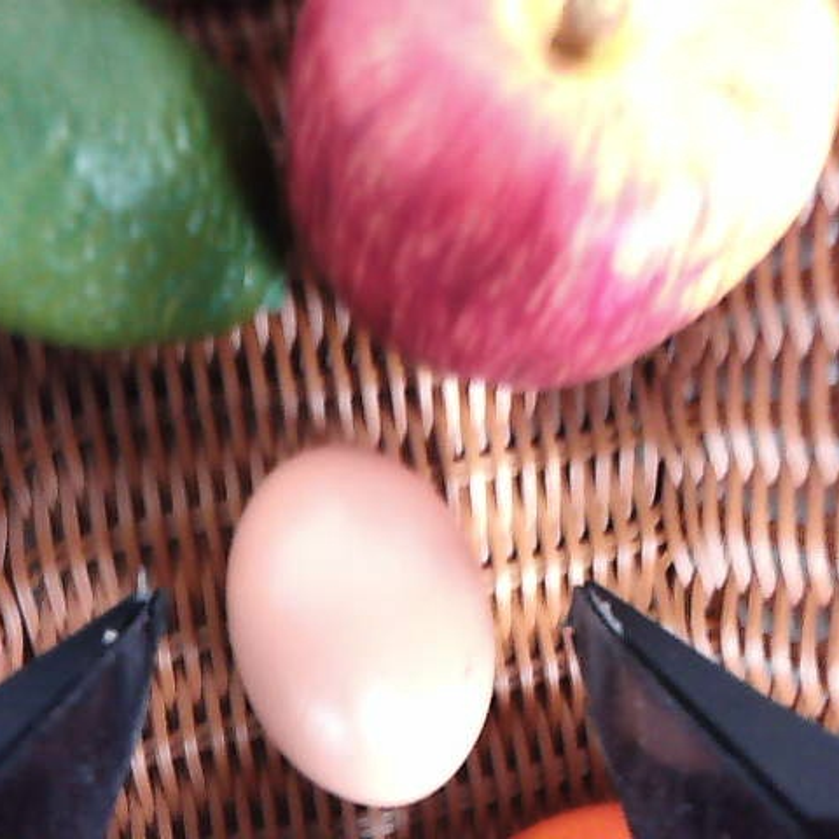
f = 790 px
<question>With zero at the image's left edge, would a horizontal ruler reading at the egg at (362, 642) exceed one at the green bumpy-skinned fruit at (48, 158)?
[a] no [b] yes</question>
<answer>[b] yes</answer>
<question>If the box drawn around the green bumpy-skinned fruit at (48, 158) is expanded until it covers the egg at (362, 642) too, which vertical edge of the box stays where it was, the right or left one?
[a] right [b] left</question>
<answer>[b] left</answer>
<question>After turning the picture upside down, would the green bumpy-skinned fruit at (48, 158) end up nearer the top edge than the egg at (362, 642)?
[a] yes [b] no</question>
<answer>[b] no</answer>
